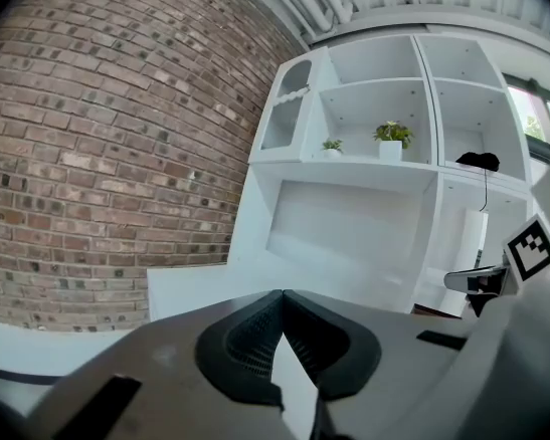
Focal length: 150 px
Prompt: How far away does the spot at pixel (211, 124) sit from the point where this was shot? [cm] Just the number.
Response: 61.3

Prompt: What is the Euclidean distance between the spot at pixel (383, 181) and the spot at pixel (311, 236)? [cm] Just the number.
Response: 45.5

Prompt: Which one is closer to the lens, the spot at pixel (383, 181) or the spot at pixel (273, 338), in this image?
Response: spot at pixel (273, 338)

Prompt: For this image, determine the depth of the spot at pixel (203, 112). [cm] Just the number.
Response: 56.6

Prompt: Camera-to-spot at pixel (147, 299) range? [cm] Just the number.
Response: 54.7

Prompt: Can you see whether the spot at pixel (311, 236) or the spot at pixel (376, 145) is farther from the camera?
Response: spot at pixel (311, 236)

